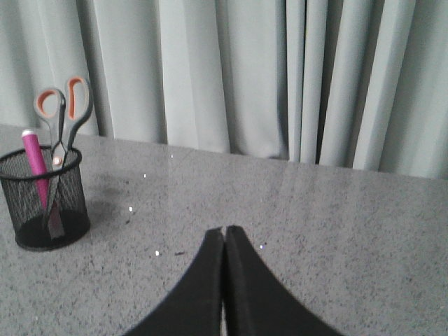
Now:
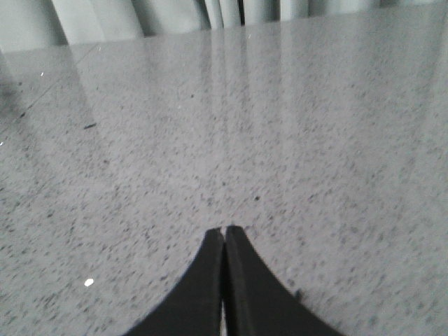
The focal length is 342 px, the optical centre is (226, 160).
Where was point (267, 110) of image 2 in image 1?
[328, 285]
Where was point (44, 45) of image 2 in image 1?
[148, 140]
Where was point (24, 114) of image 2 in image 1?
[128, 221]
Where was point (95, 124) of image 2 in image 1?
[184, 252]
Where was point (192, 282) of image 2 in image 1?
on the gripper
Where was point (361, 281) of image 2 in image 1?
out of view
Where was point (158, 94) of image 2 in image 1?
hidden
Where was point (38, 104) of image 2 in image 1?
[140, 212]
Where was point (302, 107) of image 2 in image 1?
[360, 291]
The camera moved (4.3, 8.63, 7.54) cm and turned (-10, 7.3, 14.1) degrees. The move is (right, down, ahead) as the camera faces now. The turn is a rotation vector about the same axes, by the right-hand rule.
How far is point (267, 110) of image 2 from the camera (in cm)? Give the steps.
In image 1: (328, 285)
Lens distortion: small
Corrected for the turn = (328, 285) rotated by (10, -7.3, -14.1) degrees = (297, 197)
Disparity in y = 197 - 110 = 87 px
Pixels from centre = 197 - 160 = 37 px
Depth = (focal length · move down - pixels from centre · move ahead) / disparity = (342 · 8.63 - 37 · 7.54) / 87 = (2951.46 - 278.98) / 87 = 2672.48 / 87 = 30.7 cm
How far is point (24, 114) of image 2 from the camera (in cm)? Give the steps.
In image 1: (128, 221)
Lens distortion: small
Corrected for the turn = (128, 221) rotated by (10, -7.3, -14.1) degrees = (93, 190)
Disparity in y = 190 - 114 = 76 px
Pixels from centre = 190 - 160 = 30 px
Depth = (focal length · move down - pixels from centre · move ahead) / disparity = (342 · 8.63 - 30 · 7.54) / 76 = (2951.46 - 226.2) / 76 = 2725.26 / 76 = 35.9 cm
